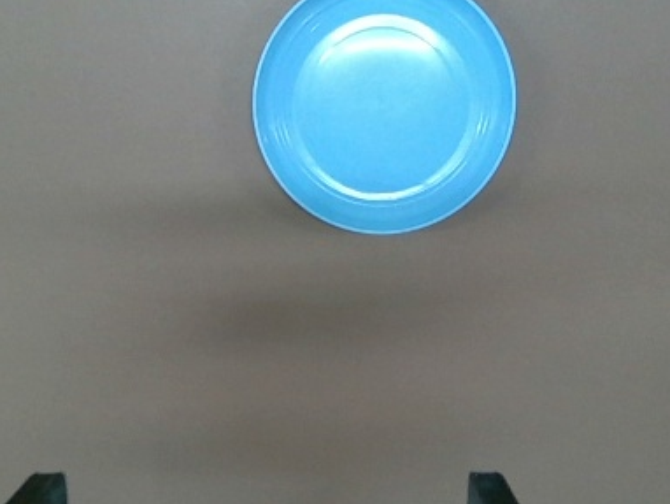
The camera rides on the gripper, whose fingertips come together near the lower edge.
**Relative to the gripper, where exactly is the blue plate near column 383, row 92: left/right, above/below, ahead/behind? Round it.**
right: 0.06 m, up: 0.14 m, forward: 0.38 m

